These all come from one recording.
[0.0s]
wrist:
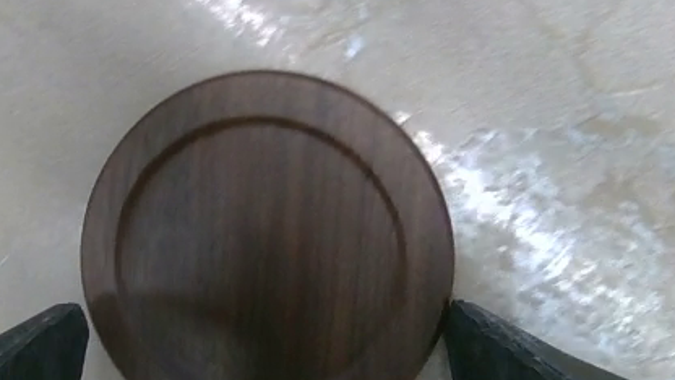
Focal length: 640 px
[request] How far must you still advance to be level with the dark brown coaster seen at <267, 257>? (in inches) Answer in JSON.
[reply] {"result_in": 0.5}
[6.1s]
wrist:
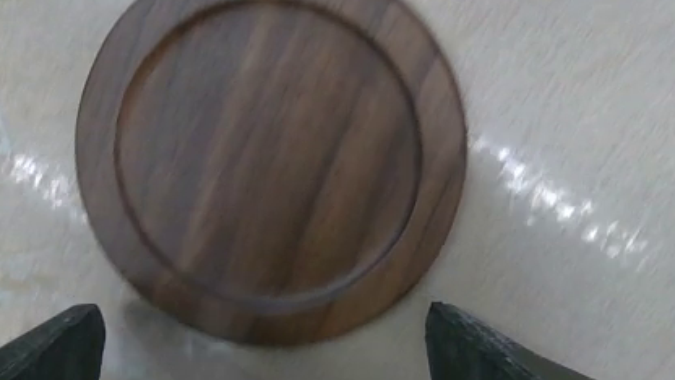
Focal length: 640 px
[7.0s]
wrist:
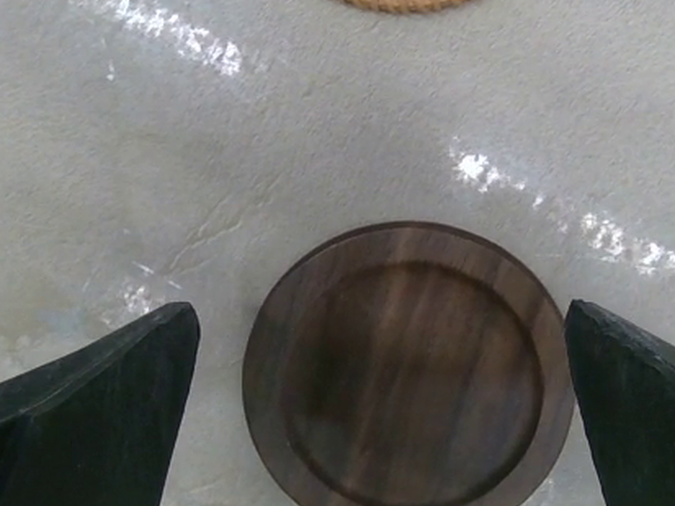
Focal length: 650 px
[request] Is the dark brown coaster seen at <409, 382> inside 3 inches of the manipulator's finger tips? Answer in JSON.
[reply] {"result": true}
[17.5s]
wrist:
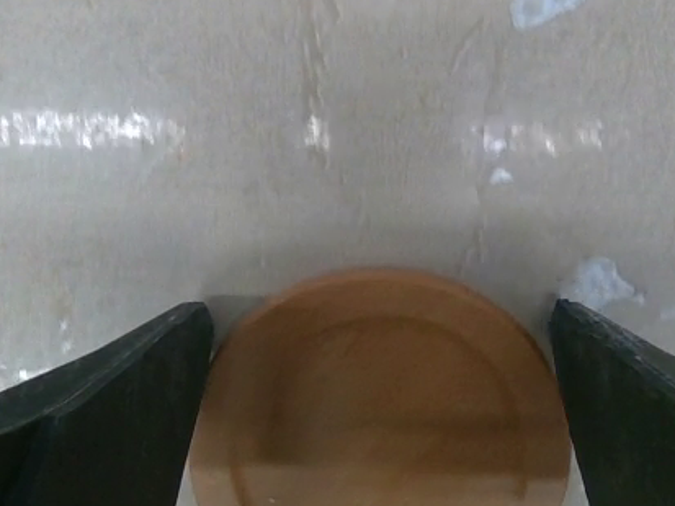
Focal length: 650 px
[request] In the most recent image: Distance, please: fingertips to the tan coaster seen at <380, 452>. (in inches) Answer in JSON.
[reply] {"result_in": 1.3}
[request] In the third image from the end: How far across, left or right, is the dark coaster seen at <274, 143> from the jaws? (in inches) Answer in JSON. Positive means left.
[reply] {"left_in": -0.1}
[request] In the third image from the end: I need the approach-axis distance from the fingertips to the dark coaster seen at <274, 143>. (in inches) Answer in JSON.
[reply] {"result_in": 1.2}
